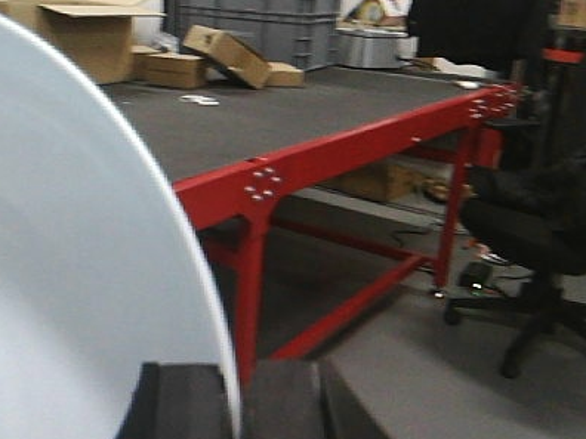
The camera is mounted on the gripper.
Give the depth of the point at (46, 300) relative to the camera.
Somewhere near 0.16 m.
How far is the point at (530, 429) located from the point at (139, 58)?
Roughly 1.47 m in a straight line.
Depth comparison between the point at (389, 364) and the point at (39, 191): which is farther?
I'd go with the point at (389, 364).
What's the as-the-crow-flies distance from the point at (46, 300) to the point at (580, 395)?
About 2.30 m apart.
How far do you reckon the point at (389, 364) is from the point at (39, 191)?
Close to 2.25 m.
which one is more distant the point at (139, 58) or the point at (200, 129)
The point at (139, 58) is the more distant one.
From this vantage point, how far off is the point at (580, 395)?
I'd estimate 2.22 m.
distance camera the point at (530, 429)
That's 2.03 m.
